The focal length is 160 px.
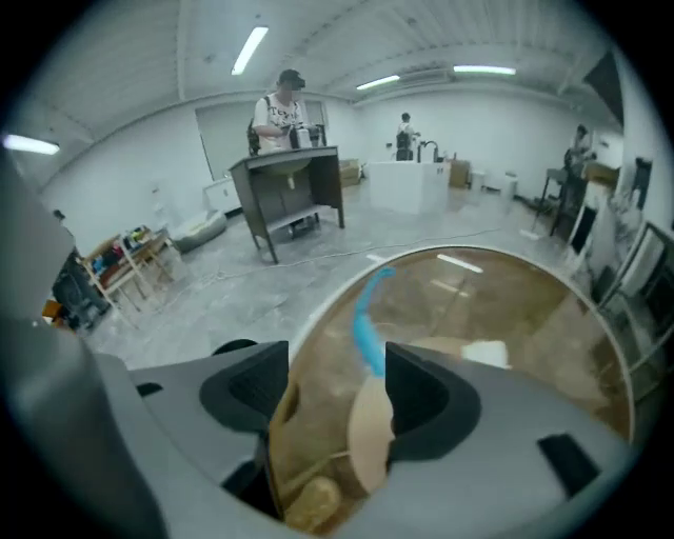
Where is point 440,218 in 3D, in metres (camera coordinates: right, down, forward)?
(1.113, -0.517, 1.461)

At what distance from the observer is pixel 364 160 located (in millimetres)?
4716

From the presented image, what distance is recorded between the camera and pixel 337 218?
5.710 ft

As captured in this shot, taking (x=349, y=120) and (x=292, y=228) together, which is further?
(x=349, y=120)

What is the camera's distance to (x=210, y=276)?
3.685 ft

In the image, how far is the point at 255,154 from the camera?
3.844 feet

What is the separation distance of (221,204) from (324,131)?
3406 mm

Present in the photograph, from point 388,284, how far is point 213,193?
3458 millimetres

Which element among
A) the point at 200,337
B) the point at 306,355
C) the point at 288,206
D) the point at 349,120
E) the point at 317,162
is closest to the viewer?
the point at 306,355

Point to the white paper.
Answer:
(487, 352)

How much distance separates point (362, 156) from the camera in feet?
15.098

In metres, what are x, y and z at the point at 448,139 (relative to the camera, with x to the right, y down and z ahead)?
(2.715, -3.089, 2.716)

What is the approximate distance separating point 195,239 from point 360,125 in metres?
5.500

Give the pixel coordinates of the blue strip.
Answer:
(365,317)

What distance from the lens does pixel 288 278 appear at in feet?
3.193

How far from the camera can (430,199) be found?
1676mm

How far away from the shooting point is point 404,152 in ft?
9.707

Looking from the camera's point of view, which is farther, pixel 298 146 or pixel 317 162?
pixel 317 162

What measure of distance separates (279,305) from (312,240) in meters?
0.726
